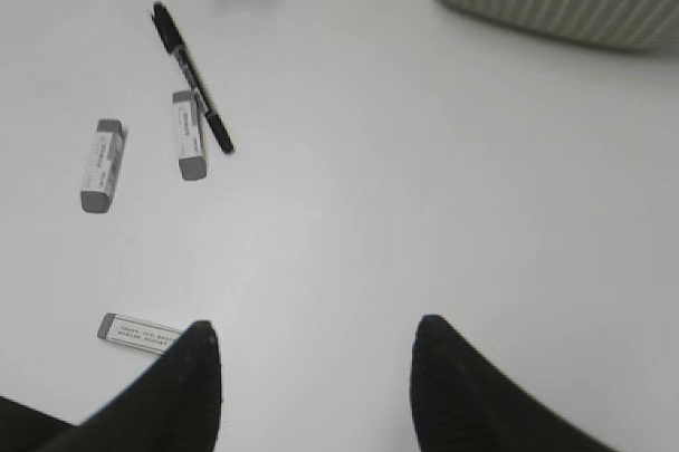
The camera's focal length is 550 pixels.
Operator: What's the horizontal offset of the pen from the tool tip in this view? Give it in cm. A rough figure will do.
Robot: Left 10 centimeters.
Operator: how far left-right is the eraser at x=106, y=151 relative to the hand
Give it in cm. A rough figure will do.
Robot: Left 13 centimeters.
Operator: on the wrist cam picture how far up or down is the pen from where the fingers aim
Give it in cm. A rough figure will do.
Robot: Up 4 centimeters.
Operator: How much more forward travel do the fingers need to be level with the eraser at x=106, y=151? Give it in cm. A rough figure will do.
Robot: Roughly 25 centimeters.
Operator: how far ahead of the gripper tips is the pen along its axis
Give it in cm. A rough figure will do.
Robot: Roughly 32 centimeters.
